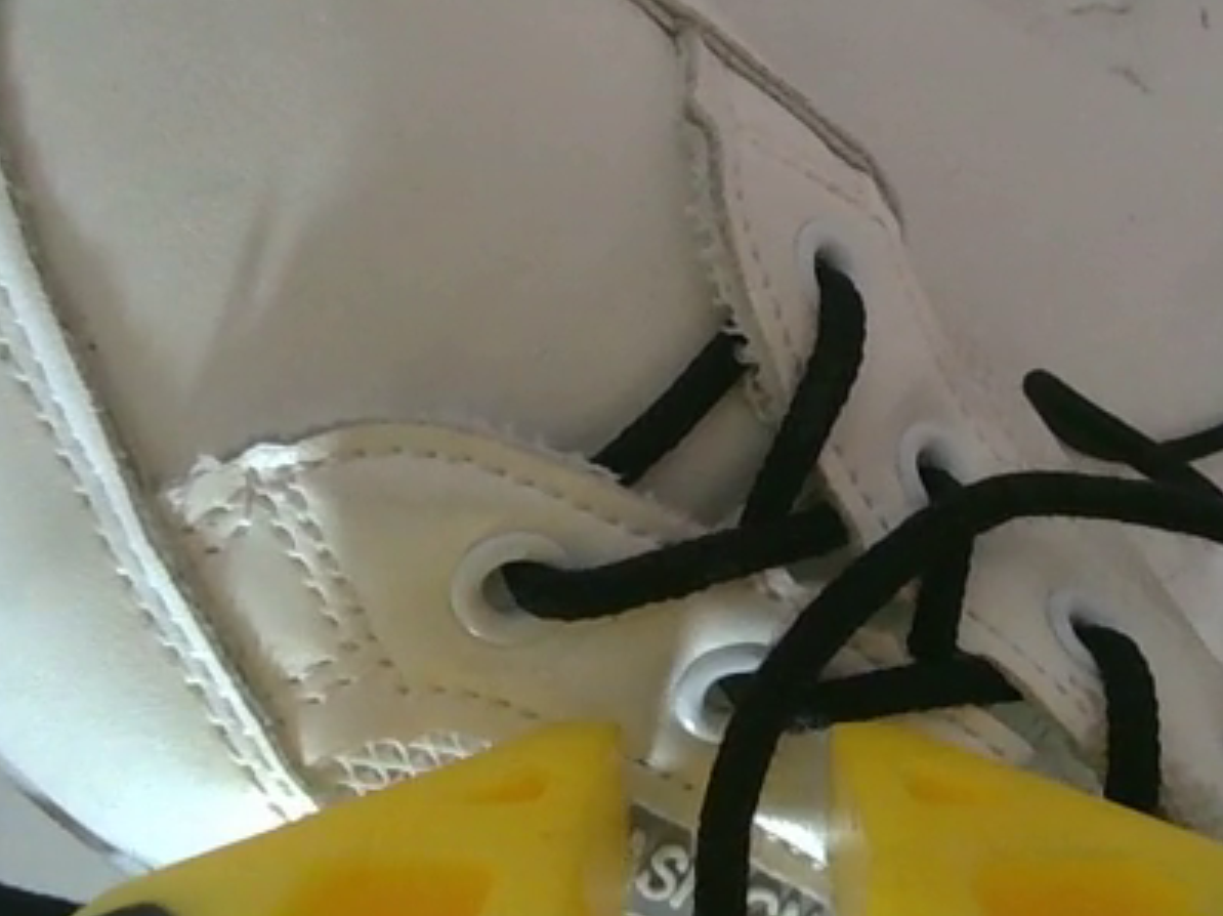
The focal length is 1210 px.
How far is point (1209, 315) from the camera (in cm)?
22.2
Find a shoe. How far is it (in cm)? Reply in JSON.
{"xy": [327, 345], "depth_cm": 8.2}
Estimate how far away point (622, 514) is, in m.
0.089
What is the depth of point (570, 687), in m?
0.089
